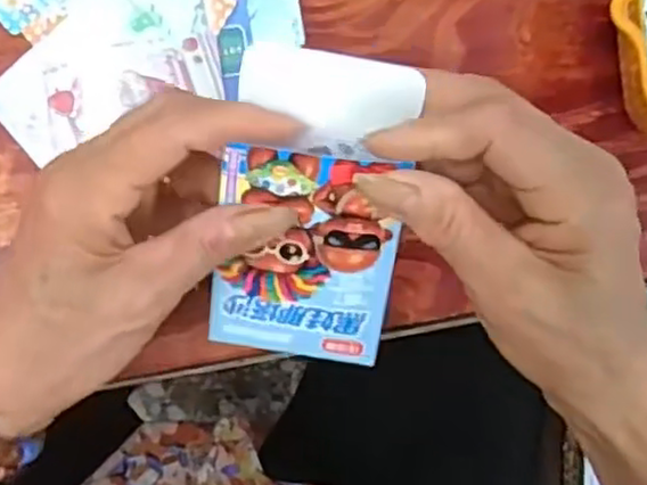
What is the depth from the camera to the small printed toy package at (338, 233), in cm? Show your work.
Edge pixels: (338, 53), (283, 352)
Physical span across the line of sight ≈ 11.0 cm
Apparent span = √((338 - 283)² + (352 - 53)²) = 304 px
Focal length ≈ 770 px
Depth = focal length · physical span / apparent span = 770 · 11.0 / 304 = 27.9 cm
